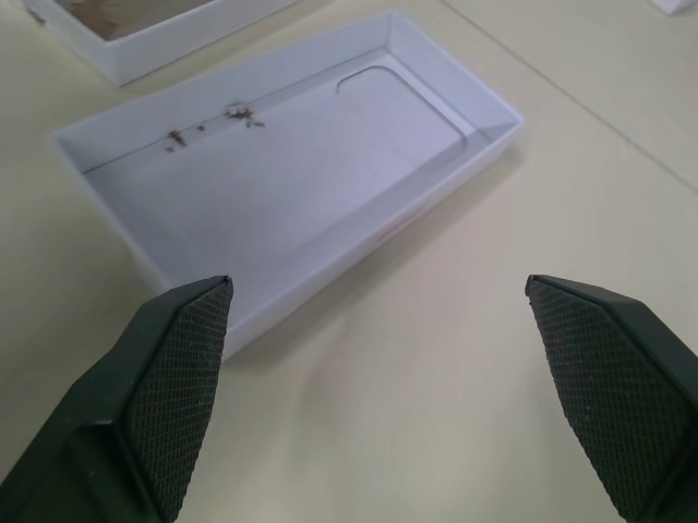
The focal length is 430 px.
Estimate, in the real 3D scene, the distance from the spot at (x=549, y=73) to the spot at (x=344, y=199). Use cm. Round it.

I'd say 21 cm.

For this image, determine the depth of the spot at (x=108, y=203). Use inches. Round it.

About 7 in.

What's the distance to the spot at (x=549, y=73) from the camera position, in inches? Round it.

That's 12 in.

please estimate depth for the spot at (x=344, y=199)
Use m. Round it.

Depth: 0.21 m.

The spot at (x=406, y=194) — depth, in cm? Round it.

Estimated at 23 cm.

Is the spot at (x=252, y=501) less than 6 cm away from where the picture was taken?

no

